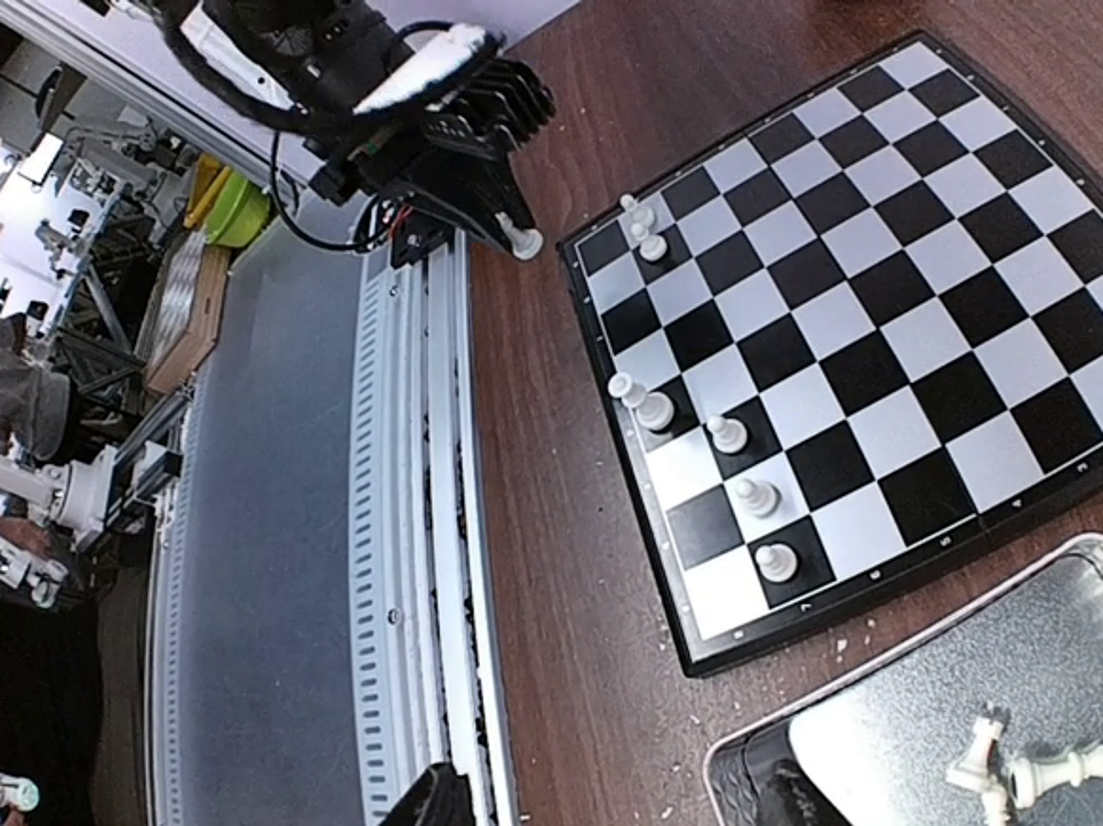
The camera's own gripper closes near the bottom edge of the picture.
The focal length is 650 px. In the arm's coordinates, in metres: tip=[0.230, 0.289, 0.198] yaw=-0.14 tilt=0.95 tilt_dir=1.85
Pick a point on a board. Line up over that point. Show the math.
Board: pixel (942, 332)
Spot straight below the gripper: (833, 736)
Gap right in the picture ≈ 0.077 m
Gap up in the picture ≈ 0.159 m
Picture right, in the arm's axes = (cos(yaw), sin(yaw)) = (cos(-0.14), sin(-0.14)) = (0.990, -0.140)
Picture up, in the arm's axes = (-sin(yaw), cos(yaw)) = (0.140, 0.990)
Move = gap right × picture right + gap up × picture up = 0.077 × (0.990, -0.140) + 0.159 × (0.140, 0.990) = (0.098, 0.147) m
Goal = tip + move = (0.230, 0.289) + (0.098, 0.147) = (0.328, 0.436) m
Length of the move = √(0.098² + 0.147²) = 0.177 m
Lined up to begin with (within 0.02 m)? 0.177 ≥ 0.02, so no
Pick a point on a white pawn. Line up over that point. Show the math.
White pawn: pixel (652, 408)
Spot straight below the gripper: (833, 736)
Gap right in the picture ≈ -0.065 m
Gap up in the picture ≈ 0.159 m
Picture right, in the arm's axes = (cos(yaw), sin(yaw)) = (cos(-0.14), sin(-0.14)) = (0.990, -0.140)
Picture up, in the arm's axes = (-sin(yaw), cos(yaw)) = (0.140, 0.990)
Move = gap right × picture right + gap up × picture up = -0.065 × (0.990, -0.140) + 0.159 × (0.140, 0.990) = (-0.042, 0.167) m
Goal = tip + move = (0.230, 0.289) + (-0.042, 0.167) = (0.188, 0.456) m
Length of the move = √((-0.042)² + 0.167²) = 0.172 m
Lined up to begin with (within 0.02 m)? 0.172 ≥ 0.02, so no
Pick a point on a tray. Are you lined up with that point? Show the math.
Tray: pixel (1066, 648)
Spot straight below the gripper: (833, 736)
Gap right in the picture ≈ 0.100 m
Gap up in the picture ≈ 0.019 m
Picture right, in the arm's axes = (cos(yaw), sin(yaw)) = (cos(-0.14), sin(-0.14)) = (0.990, -0.140)
Picture up, in the arm's axes = (-sin(yaw), cos(yaw)) = (0.140, 0.990)
Move = gap right × picture right + gap up × picture up = 0.100 × (0.990, -0.140) + 0.019 × (0.140, 0.990) = (0.102, 0.005) m
Goal = tip + move = (0.230, 0.289) + (0.102, 0.005) = (0.332, 0.294) m
Length of the move = √(0.102² + 0.005²) = 0.102 m
Lined up (within 0.02 m)? 0.102 ≥ 0.02, so no
